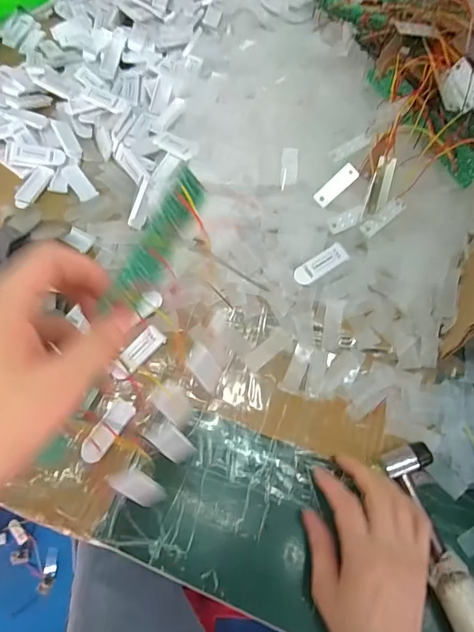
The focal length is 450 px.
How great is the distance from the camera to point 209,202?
0.463 meters

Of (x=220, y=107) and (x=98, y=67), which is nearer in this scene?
(x=220, y=107)

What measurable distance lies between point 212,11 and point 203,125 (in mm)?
256

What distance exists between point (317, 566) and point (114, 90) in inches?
22.66

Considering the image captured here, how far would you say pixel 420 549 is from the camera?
0.322 m

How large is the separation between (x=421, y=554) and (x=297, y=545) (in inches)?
3.83

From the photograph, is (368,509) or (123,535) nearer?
(368,509)

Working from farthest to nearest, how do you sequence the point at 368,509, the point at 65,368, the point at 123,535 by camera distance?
1. the point at 123,535
2. the point at 368,509
3. the point at 65,368

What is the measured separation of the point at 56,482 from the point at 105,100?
17.22 inches

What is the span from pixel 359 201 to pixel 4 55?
54.0 cm

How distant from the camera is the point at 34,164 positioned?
0.529m

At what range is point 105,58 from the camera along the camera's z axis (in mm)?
607

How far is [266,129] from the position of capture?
48.2 cm

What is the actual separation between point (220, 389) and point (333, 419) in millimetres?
109

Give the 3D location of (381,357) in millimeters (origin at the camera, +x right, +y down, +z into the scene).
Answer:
(139, 41, 421)

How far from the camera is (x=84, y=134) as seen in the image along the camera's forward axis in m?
0.558

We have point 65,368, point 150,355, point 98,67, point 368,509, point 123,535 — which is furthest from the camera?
point 98,67

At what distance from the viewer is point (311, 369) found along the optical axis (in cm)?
42.2

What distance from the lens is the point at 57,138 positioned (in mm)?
548

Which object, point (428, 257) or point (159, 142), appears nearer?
point (428, 257)

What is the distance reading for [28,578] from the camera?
97.1cm

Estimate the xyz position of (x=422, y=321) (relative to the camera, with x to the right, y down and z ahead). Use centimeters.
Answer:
(17.7, 0.6, 42.1)

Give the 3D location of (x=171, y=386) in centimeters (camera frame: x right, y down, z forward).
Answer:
(-6.0, 6.6, 41.6)
